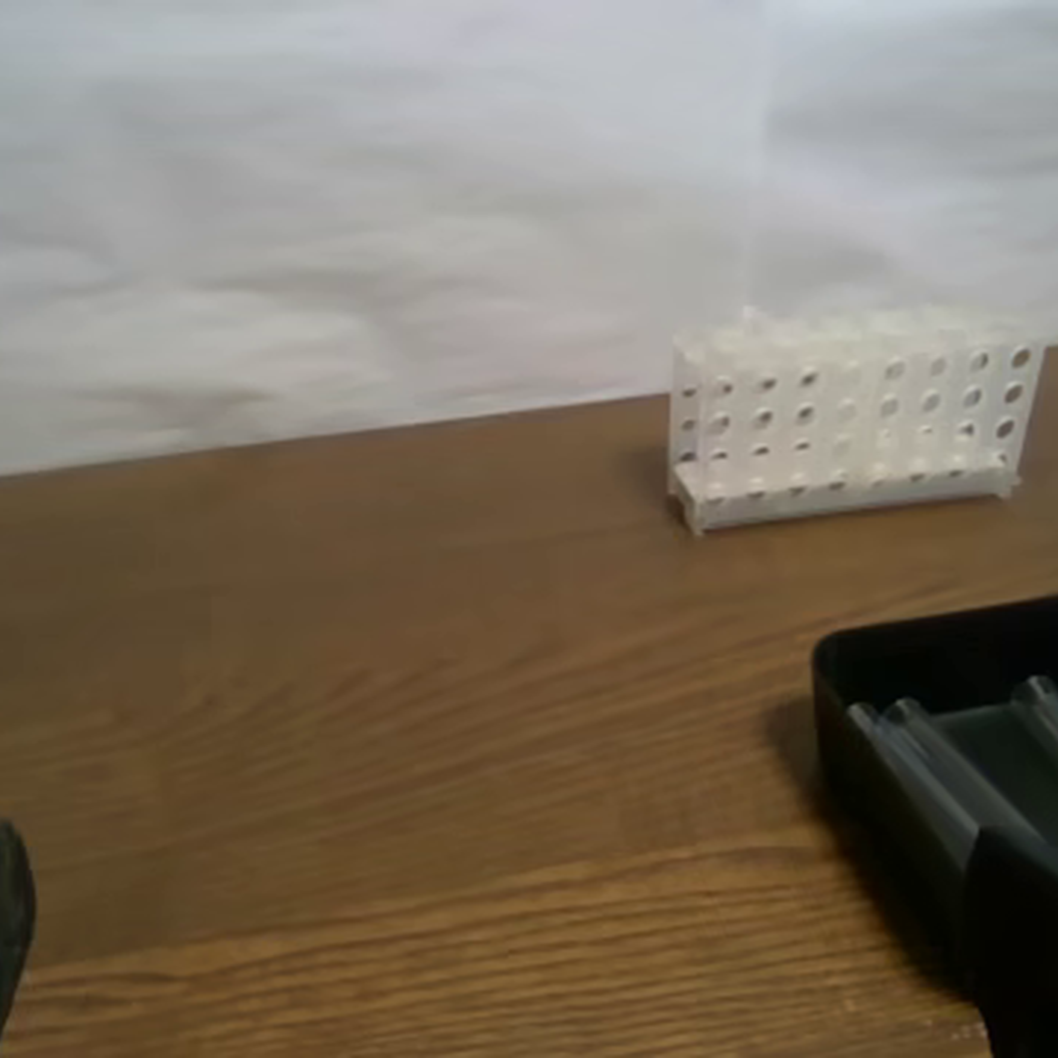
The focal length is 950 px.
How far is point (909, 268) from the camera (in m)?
0.646
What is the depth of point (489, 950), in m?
0.287
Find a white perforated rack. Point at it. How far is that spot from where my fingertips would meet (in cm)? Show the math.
Where the fingertips would meet: at (492, 883), depth: about 9.7 cm
White perforated rack: at (839, 412), depth: about 47.5 cm
Ahead = object depth - fingertip depth = 47.5 - 9.7 = 37.8 cm
Right of the fingertips: about 17.4 cm
Down from the fingertips: about -9.6 cm
Distance = sqrt(ahead^2 + right^2 + down^2) = sqrt(37.8^2 + 17.4^2 + (-9.6)^2) = 42.7 cm
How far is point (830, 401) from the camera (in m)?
0.471
